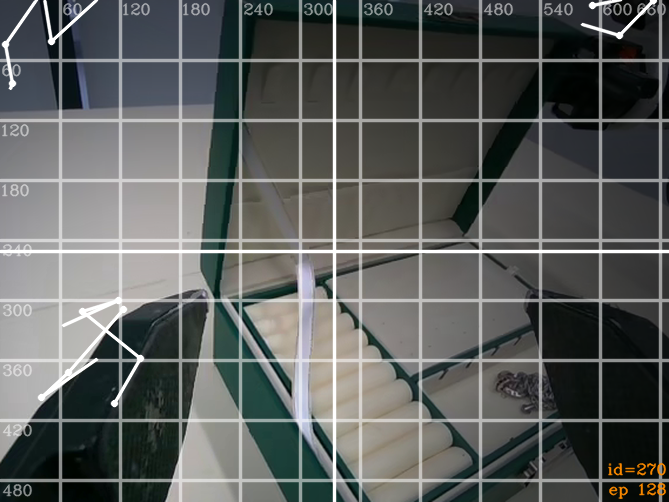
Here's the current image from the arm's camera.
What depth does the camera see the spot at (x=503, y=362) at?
11.8 inches
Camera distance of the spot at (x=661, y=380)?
2.5 inches
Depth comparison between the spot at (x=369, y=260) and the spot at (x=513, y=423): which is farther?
the spot at (x=369, y=260)
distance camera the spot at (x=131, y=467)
2.4 inches
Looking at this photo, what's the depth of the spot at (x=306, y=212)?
12.1 inches
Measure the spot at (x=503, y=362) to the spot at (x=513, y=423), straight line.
1.9 inches
